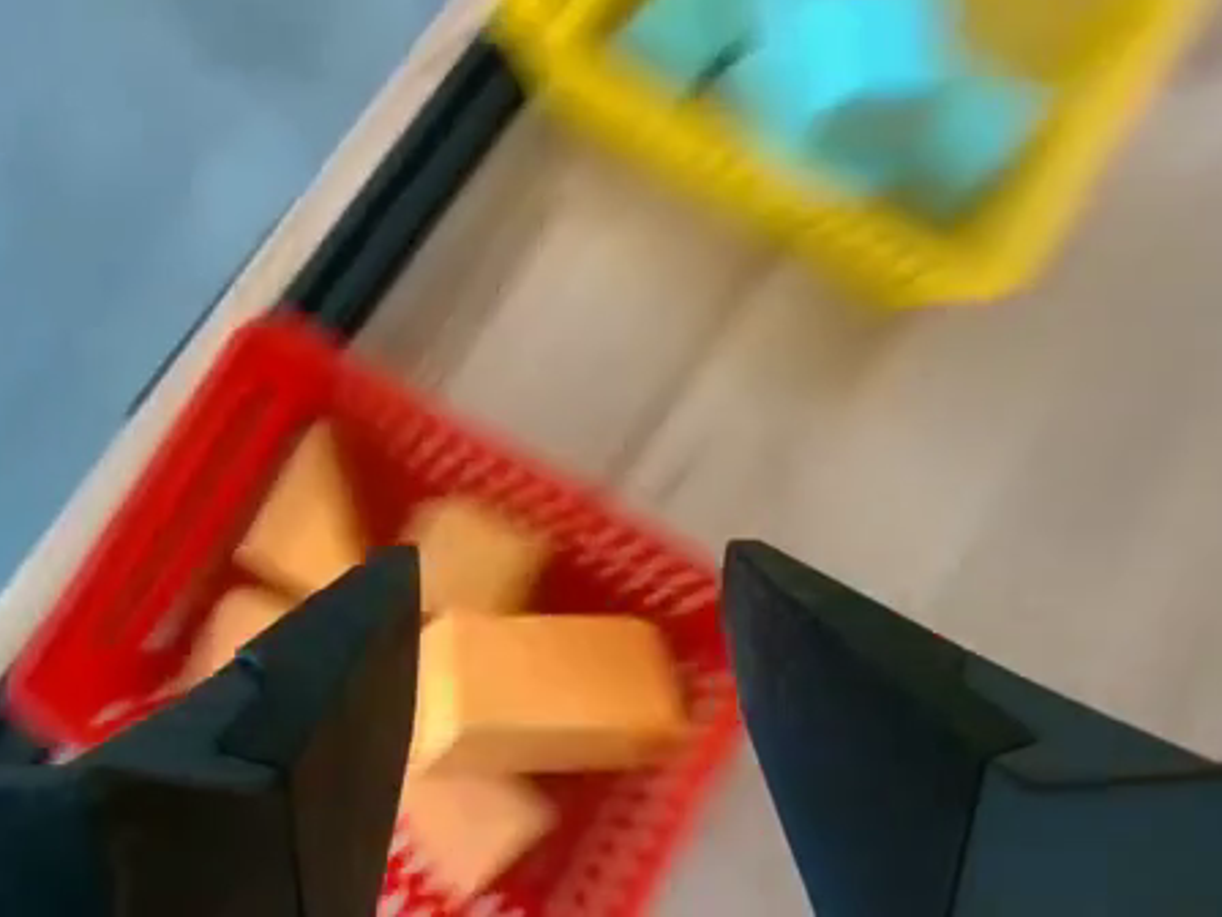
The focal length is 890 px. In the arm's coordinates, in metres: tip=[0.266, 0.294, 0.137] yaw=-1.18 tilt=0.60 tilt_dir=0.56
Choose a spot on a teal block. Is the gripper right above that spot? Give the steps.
Teal block: at (688, 28)
Spot straight below the gripper: (599, 618)
Offset right in the image ≈ 0.034 m
Offset up in the image ≈ 0.180 m
Image right, in the arm's axes = (cos(yaw), sin(yaw)) = (cos(-1.18), sin(-1.18)) = (0.381, -0.925)
Image up, in the arm's axes = (-sin(yaw), cos(yaw)) = (0.925, 0.381)
Move = offset right × image right + offset up × image up = 0.034 × (0.381, -0.925) + 0.180 × (0.925, 0.381) = (0.179, 0.037) m
Target = tip + move = (0.266, 0.294) + (0.179, 0.037) = (0.445, 0.331) m
Distance to move = √(0.179² + 0.037²) = 0.183 m
Lined up (within 0.02 m)? 0.183 ≥ 0.02, so no
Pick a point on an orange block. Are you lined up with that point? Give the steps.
Orange block: at (546, 689)
Spot straight below the gripper: (599, 618)
Offset right in the image ≈ -0.012 m
Offset up in the image ≈ -0.017 m
Image right, in the arm's axes = (cos(yaw), sin(yaw)) = (cos(-1.18), sin(-1.18)) = (0.381, -0.925)
Image up, in the arm's axes = (-sin(yaw), cos(yaw)) = (0.925, 0.381)
Move = offset right × image right + offset up × image up = -0.012 × (0.381, -0.925) + (-0.017) × (0.925, 0.381) = (-0.020, 0.005) m
Target = tip + move = (0.266, 0.294) + (-0.020, 0.005) = (0.246, 0.299) m
Distance to move = √((-0.020)² + 0.005²) = 0.021 m
Lined up (within 0.02 m)? 0.021 ≥ 0.02, so no
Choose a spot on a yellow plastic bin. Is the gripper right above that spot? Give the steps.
Yellow plastic bin: at (1086, 4)
Spot straight below the gripper: (599, 618)
Offset right in the image ≈ 0.144 m
Offset up in the image ≈ 0.168 m
Image right, in the arm's axes = (cos(yaw), sin(yaw)) = (cos(-1.18), sin(-1.18)) = (0.381, -0.925)
Image up, in the arm's axes = (-sin(yaw), cos(yaw)) = (0.925, 0.381)
Move = offset right × image right + offset up × image up = 0.144 × (0.381, -0.925) + 0.168 × (0.925, 0.381) = (0.210, -0.069) m
Target = tip + move = (0.266, 0.294) + (0.210, -0.069) = (0.476, 0.225) m
Distance to move = √(0.210² + (-0.069)²) = 0.221 m
Lined up (within 0.02 m)? 0.221 ≥ 0.02, so no
